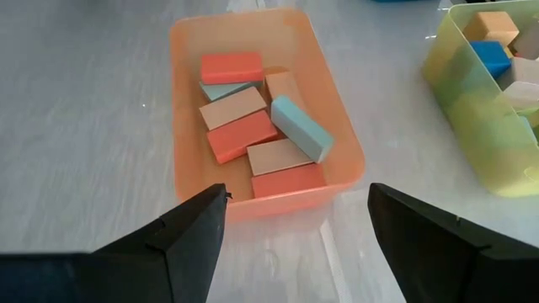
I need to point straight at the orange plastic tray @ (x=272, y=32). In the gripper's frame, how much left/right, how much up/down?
The in-plane displacement from the gripper axis to the orange plastic tray @ (x=272, y=32) amounts to 1 centimetre left and 7 centimetres up.
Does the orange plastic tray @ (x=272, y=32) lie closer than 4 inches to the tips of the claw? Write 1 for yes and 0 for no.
0
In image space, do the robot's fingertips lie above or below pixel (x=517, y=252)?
The robot's fingertips appear above pixel (x=517, y=252) in the photo.
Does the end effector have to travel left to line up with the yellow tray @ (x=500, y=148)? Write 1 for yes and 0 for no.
0
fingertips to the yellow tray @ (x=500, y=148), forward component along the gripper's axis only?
The forward distance from the fingertips along the tool axis to the yellow tray @ (x=500, y=148) is 11 centimetres.
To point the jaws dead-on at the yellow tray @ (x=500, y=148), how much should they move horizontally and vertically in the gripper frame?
To line the gripper up with the yellow tray @ (x=500, y=148) in its own frame, it should move 18 centimetres right and 2 centimetres down.
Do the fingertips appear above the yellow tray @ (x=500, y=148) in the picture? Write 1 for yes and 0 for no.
0.
